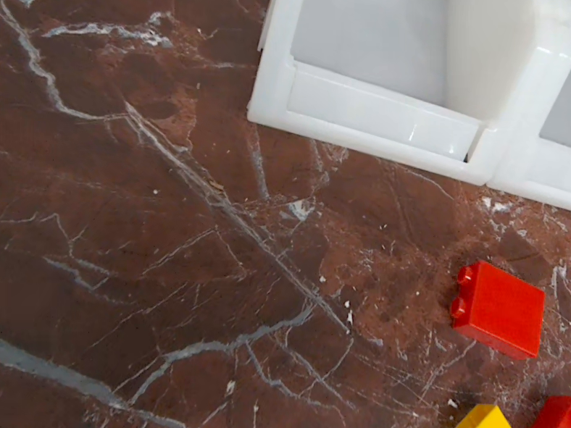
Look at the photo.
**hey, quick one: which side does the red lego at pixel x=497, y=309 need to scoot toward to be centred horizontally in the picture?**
left

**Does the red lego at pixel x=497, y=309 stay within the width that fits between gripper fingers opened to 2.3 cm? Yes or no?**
no

